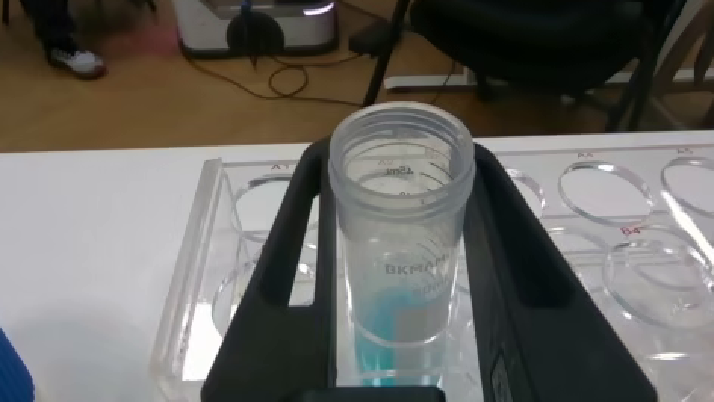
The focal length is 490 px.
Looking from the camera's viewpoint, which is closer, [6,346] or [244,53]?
[6,346]

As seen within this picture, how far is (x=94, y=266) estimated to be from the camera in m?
0.22

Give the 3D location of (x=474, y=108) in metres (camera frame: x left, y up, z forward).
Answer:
(-0.374, 0.298, 1.546)

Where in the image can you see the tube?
[400,253]

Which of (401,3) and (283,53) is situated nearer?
(401,3)

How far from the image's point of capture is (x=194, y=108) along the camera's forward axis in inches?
60.40

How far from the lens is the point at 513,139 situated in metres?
0.28

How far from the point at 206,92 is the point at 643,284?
157.5 cm

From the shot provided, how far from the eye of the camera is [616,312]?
194mm

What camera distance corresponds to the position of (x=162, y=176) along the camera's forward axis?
26.4cm

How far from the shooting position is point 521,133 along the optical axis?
1.50m

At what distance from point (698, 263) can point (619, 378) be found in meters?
0.16

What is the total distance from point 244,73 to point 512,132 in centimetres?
91.9

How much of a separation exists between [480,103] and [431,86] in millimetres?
170

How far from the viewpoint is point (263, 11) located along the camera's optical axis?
1.64m

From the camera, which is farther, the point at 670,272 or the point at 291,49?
the point at 291,49

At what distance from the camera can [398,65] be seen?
68.55 inches

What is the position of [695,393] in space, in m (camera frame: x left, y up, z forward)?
(-0.120, -0.068, 0.176)
